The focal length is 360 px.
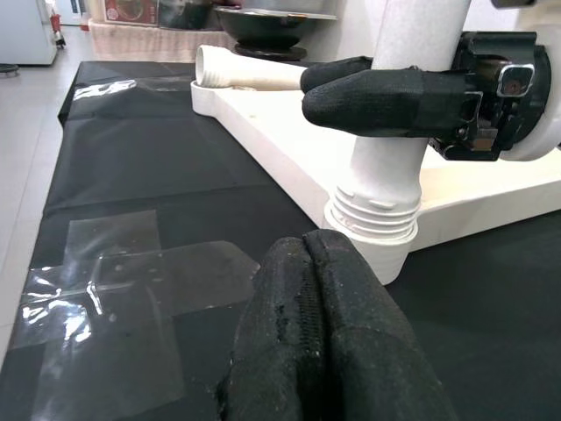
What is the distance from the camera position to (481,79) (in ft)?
0.447

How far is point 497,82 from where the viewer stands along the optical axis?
0.133m

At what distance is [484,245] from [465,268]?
0.122 ft

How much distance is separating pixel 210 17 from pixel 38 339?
3.516ft

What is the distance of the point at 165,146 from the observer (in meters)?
0.350

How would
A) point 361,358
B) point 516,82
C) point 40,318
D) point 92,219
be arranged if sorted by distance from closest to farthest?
1. point 361,358
2. point 516,82
3. point 40,318
4. point 92,219

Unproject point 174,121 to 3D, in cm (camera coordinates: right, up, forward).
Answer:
(-12.4, 10.1, 40.9)

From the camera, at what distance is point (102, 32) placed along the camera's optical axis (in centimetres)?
96.7

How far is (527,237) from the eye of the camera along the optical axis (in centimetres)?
27.0

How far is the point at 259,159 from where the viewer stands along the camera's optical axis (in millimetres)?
331

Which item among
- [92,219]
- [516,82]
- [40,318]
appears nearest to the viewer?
[516,82]

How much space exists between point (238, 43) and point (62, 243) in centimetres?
87.5

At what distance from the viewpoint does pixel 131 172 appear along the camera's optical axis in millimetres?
298

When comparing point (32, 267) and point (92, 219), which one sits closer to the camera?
point (32, 267)

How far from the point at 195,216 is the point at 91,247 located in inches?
2.68

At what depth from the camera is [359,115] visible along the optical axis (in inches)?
5.37

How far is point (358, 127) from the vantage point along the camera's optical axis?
14.2 centimetres

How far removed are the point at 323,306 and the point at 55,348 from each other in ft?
0.474

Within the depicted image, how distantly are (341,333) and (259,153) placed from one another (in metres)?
0.279

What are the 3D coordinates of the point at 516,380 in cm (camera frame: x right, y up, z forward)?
(10.9, -8.0, 16.7)

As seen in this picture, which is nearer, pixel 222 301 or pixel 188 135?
pixel 222 301

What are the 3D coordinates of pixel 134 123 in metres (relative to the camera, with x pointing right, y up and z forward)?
(-0.164, 0.095, 0.393)

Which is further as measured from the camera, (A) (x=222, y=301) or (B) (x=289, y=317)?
(A) (x=222, y=301)
